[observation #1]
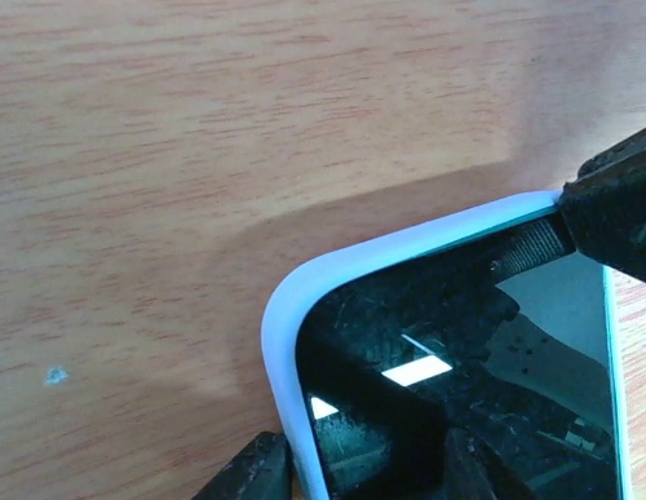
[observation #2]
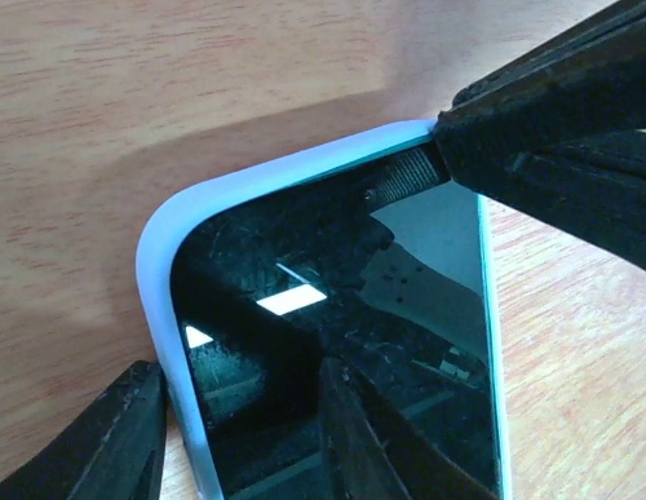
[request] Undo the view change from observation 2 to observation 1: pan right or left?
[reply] right
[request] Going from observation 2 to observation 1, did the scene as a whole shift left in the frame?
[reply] no
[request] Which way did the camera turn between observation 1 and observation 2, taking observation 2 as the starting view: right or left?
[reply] left
